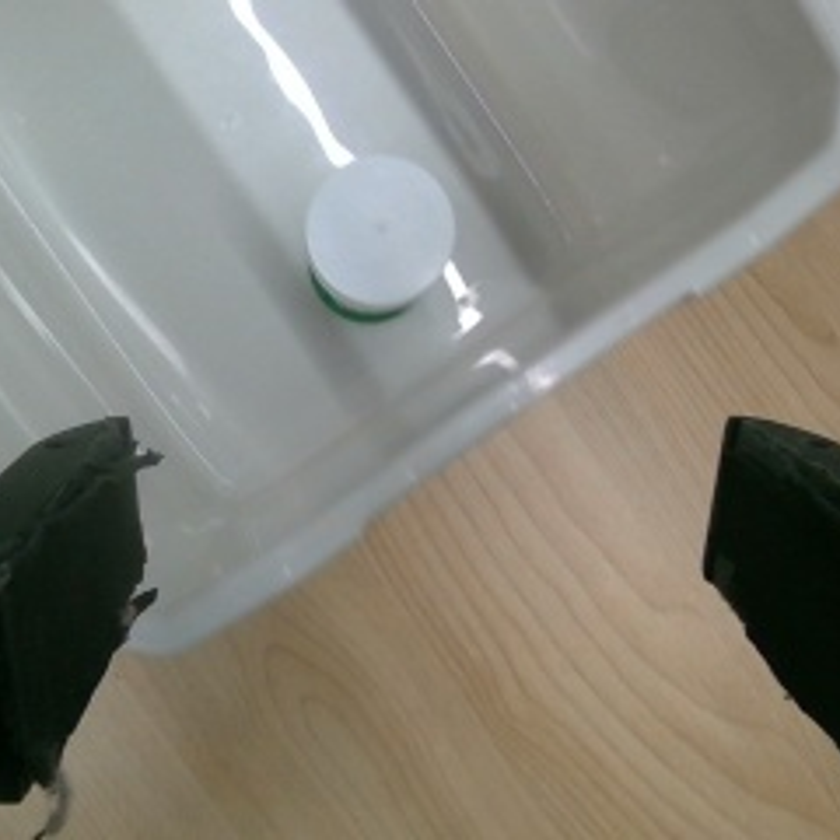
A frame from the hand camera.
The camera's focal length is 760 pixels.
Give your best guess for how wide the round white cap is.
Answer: The round white cap is roughly 0.039 m across.
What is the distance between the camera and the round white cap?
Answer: From the lens, the round white cap is about 0.202 m away.
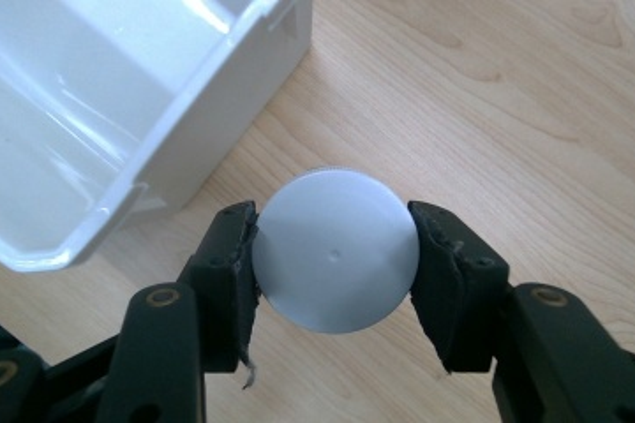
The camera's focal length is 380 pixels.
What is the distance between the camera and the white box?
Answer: From the lens, the white box is about 0.257 m away.
